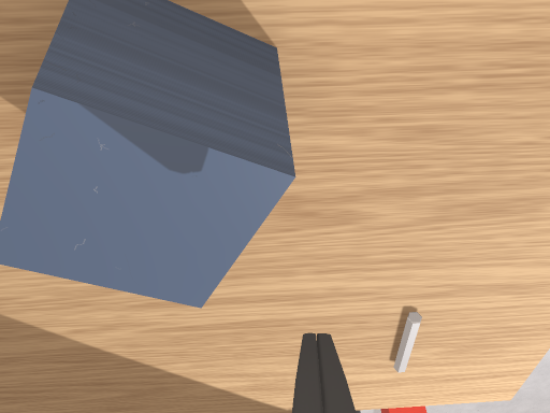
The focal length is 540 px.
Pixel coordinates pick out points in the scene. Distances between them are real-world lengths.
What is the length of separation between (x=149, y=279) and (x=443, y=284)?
0.16 m

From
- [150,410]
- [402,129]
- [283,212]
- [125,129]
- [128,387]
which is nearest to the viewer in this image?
[125,129]

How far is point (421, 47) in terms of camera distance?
0.16 m

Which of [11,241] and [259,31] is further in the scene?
[259,31]

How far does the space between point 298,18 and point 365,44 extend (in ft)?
0.07

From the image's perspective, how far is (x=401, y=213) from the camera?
21.7 centimetres

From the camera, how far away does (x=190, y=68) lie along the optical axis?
5.13 inches

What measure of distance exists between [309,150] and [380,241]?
0.202 ft

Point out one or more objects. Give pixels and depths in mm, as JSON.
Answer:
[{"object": "block", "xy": [146, 151], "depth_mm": 113}]

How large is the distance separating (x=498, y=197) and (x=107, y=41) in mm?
160

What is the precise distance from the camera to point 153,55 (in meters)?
0.13

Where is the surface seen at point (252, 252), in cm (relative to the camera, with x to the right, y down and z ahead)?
(-0.9, 1.9, 22.8)

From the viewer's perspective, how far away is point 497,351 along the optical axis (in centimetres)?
30.8

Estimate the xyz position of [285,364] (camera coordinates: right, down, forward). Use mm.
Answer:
(6, 87, 300)

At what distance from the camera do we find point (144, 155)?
11.4 cm

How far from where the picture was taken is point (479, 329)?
289 millimetres

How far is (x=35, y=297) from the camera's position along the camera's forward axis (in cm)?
24.0

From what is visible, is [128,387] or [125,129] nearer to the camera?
[125,129]
